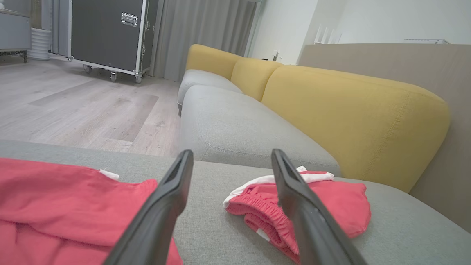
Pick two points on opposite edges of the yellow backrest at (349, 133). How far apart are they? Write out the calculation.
True size ≈ 40.6 cm
Edge pixels: (341, 169), (363, 76)
Apparent size = sqrt((363 - 341)^2 + (169 - 76)^2) = 96 px
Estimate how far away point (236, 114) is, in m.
0.862
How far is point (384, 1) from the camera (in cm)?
135.4
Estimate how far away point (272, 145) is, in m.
0.675
